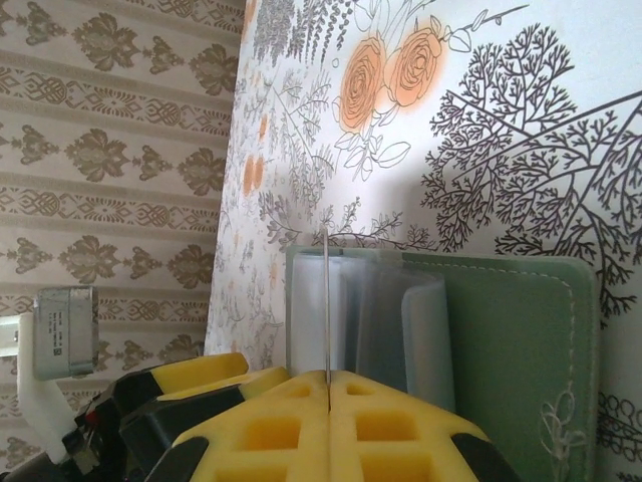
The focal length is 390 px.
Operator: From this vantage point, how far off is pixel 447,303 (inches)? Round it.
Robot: From the look of it, pixel 447,303 is 4 inches from the camera.
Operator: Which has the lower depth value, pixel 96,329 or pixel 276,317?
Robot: Of the two, pixel 96,329 and pixel 276,317, the one nearest the camera is pixel 96,329.
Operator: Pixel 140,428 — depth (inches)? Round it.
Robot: The range from the camera to pixel 140,428 is 6 inches.
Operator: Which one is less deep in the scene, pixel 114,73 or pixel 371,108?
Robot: Of the two, pixel 114,73 and pixel 371,108, the one nearest the camera is pixel 371,108.
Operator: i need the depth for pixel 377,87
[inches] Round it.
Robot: From where the picture was taken, pixel 377,87 is about 6 inches away.
